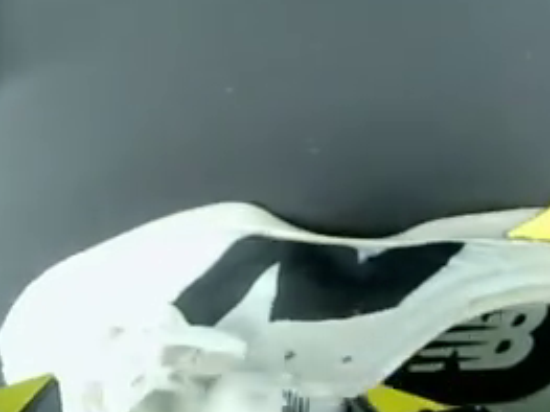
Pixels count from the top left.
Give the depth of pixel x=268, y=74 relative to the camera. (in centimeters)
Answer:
Approximately 20.9 cm.
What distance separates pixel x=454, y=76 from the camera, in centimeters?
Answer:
Approximately 19.5 cm.
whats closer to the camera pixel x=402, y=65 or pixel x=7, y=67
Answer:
Pixel x=402, y=65.
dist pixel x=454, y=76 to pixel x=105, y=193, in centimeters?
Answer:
Approximately 18.9 cm.
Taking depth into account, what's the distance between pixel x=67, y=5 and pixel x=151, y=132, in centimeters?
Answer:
Approximately 10.4 cm.
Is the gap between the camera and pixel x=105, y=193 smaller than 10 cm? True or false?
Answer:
False.
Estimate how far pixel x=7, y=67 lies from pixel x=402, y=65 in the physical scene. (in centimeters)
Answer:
Approximately 23.3 cm.
